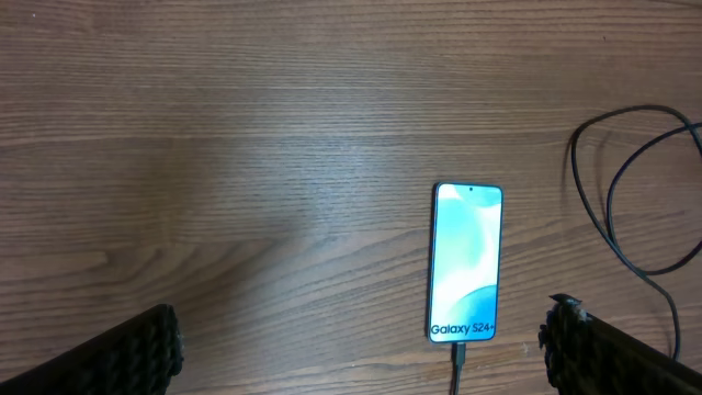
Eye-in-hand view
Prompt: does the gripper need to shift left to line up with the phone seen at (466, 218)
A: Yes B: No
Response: B: No

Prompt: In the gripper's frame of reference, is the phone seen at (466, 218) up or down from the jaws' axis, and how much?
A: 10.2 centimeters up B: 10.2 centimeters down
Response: B: 10.2 centimeters down

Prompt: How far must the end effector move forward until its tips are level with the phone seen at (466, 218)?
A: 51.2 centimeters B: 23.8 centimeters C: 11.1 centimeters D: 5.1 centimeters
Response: B: 23.8 centimeters

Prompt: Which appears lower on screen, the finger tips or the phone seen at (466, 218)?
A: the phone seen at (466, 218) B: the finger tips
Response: B: the finger tips

